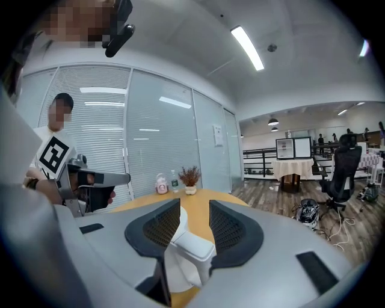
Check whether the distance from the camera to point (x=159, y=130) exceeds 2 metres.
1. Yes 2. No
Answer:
2. No
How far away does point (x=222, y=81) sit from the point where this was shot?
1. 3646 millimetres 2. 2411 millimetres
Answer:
2. 2411 millimetres
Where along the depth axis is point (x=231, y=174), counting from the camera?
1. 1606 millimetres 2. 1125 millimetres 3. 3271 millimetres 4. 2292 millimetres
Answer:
4. 2292 millimetres
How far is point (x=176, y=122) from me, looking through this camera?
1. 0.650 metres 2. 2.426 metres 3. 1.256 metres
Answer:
3. 1.256 metres
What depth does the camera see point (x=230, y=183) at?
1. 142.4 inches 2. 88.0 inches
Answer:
2. 88.0 inches
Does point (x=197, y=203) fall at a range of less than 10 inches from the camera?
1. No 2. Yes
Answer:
1. No
